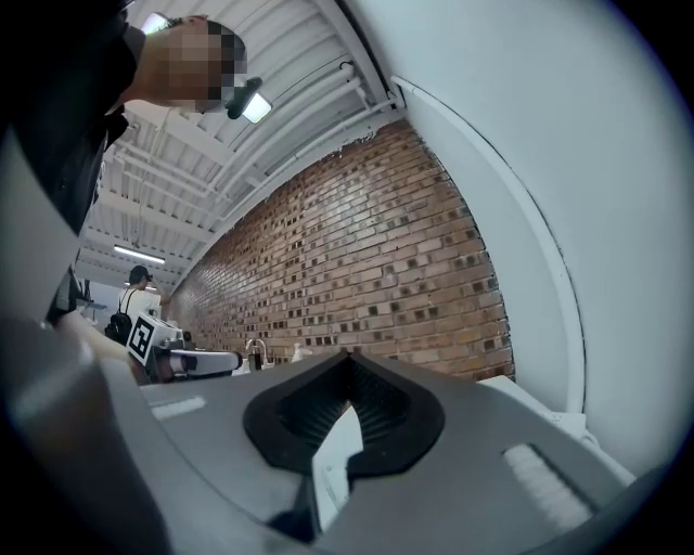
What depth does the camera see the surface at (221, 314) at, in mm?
1500
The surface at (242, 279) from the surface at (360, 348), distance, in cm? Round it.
133
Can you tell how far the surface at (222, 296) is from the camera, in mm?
1574
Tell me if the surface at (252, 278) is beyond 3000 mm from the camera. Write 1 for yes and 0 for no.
0
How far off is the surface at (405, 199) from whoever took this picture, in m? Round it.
0.83
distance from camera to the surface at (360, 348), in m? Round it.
0.76
